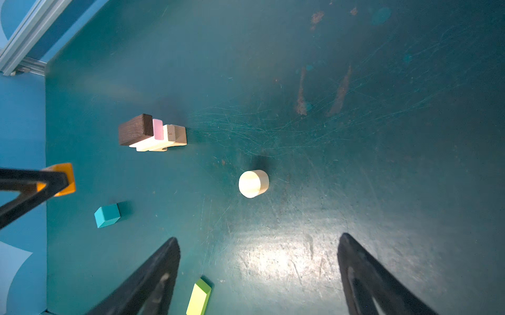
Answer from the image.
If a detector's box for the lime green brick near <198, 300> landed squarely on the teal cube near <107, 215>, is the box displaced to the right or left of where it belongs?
Left

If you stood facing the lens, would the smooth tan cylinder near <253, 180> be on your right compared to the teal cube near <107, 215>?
No

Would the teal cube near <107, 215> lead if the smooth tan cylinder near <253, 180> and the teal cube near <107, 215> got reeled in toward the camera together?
No

